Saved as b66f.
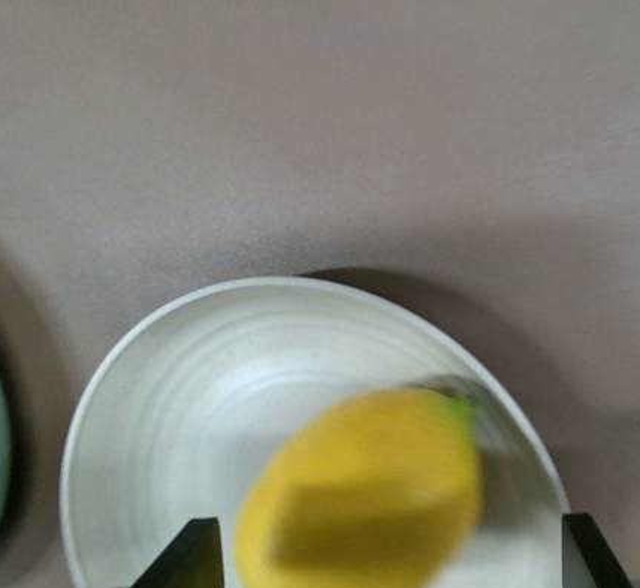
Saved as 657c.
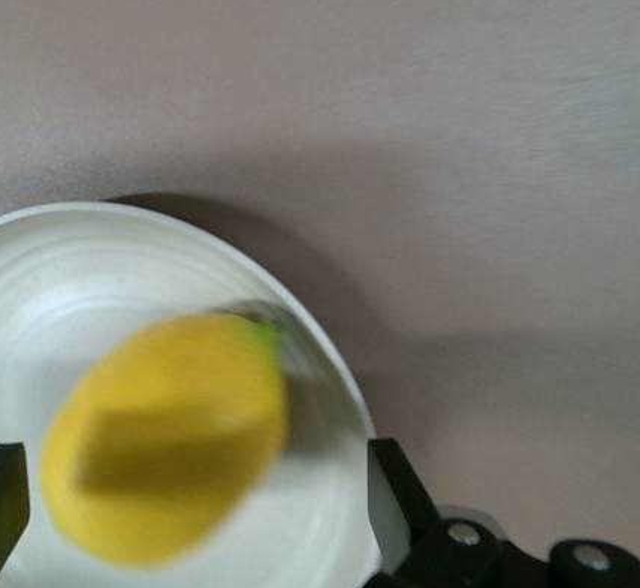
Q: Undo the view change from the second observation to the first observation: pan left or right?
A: Right
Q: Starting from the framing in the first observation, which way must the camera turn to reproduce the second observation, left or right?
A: Right
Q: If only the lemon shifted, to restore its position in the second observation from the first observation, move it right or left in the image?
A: Left
